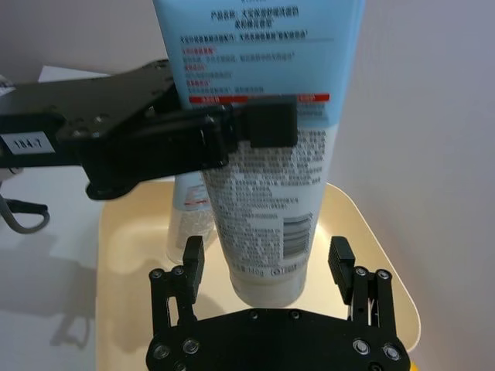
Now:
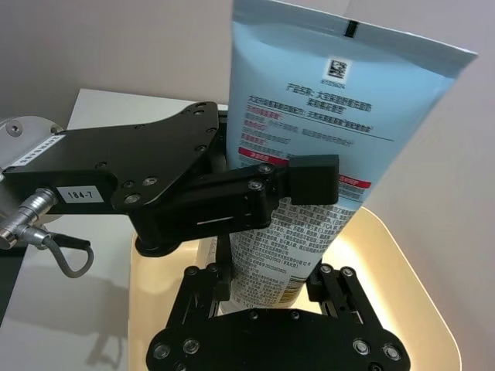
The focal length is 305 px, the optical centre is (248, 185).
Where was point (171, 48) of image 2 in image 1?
[141, 24]
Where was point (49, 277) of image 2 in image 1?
[10, 258]
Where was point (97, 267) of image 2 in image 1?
[64, 248]
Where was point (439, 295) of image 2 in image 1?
[404, 269]
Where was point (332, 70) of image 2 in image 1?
out of view
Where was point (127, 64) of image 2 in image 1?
[94, 40]
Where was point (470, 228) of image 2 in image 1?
[433, 204]
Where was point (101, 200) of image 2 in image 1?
[52, 150]
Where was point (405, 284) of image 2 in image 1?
[373, 260]
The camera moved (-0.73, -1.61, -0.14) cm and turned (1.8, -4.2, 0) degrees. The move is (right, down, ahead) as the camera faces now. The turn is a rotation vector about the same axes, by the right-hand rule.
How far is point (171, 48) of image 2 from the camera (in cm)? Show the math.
Match in image 1: (141, 24)
Lens distortion: small
Without the rotation = (141, 24) rotated by (-1.8, 4.2, 0) degrees = (167, 39)
Shift in y = 39 - 48 = -9 px, too small to triangulate
Depth by eye ≈ 59.4 cm
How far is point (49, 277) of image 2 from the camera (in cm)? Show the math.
Match in image 1: (10, 258)
Lens distortion: small
Without the rotation = (10, 258) rotated by (-1.8, 4.2, 0) degrees = (42, 264)
Shift in y = 264 - 277 = -13 px
Pixels from centre = 264 - 185 = 79 px
Depth = (focal length * move down - pixels from centre * move ahead) / shift = (305 * (-1.61) - 79 * (-0.14)) / (-13) = (-491.05 - (-11.06)) / (-13) = -479.99 / (-13) = 36.9 cm
